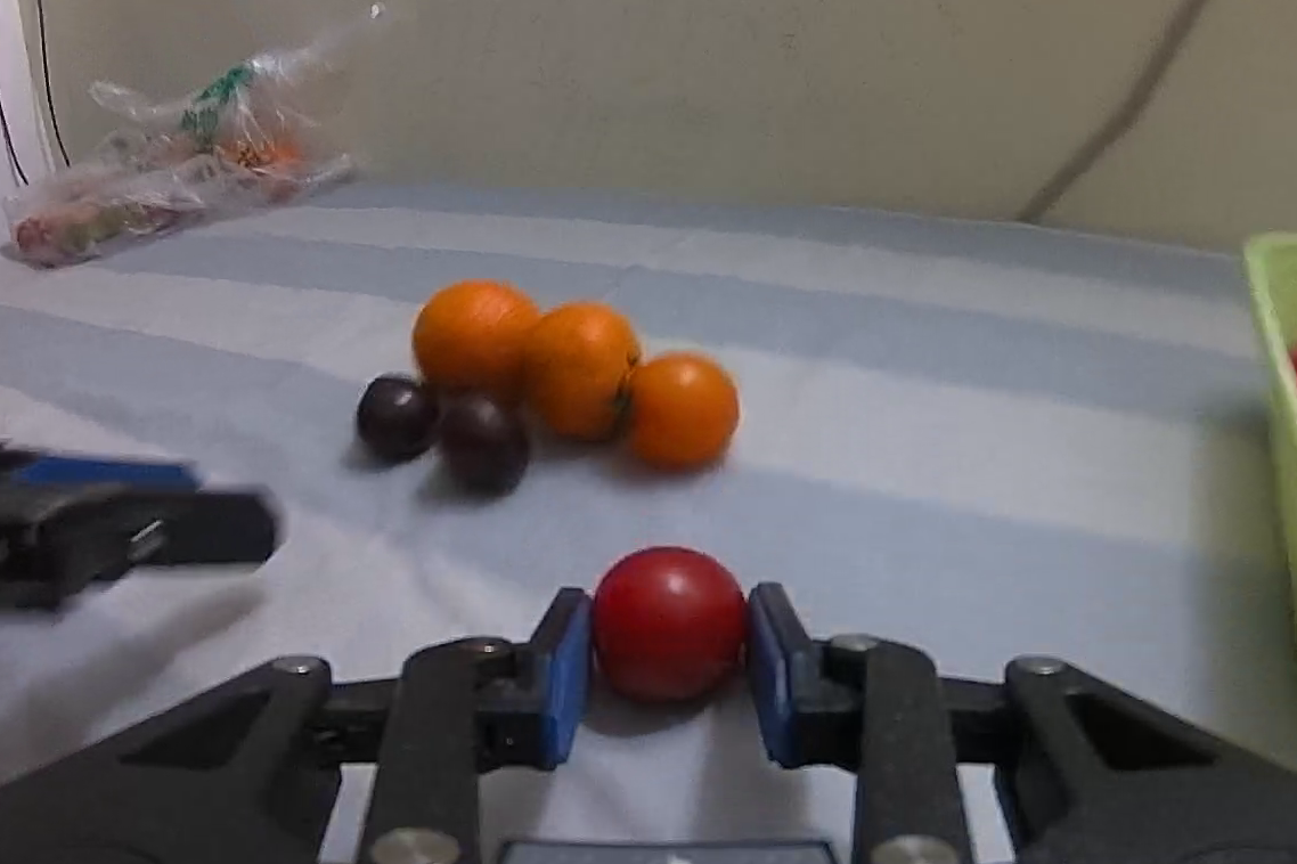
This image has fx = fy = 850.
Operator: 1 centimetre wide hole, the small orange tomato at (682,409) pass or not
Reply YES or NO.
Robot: NO.
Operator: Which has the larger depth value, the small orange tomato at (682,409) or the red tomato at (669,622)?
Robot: The small orange tomato.
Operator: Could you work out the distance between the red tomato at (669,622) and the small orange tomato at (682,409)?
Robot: 8.9 centimetres.
